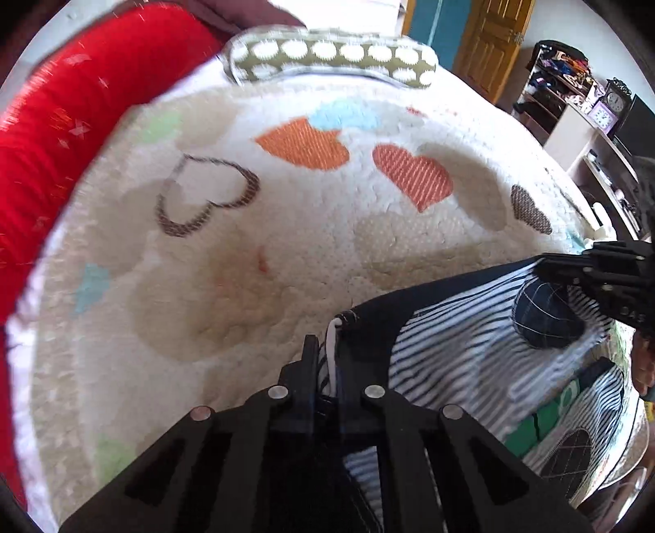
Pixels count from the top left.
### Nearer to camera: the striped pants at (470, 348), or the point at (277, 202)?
It's the striped pants at (470, 348).

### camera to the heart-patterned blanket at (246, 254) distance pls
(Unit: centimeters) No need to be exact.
Approximately 18 centimeters.

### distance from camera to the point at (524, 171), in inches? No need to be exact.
The point at (524, 171) sits about 11 inches away.

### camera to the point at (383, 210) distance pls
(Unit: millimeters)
204 millimeters.

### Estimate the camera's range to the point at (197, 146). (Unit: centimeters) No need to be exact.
Roughly 24 centimeters.

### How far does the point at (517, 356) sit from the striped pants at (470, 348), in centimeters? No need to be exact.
Close to 5 centimeters.

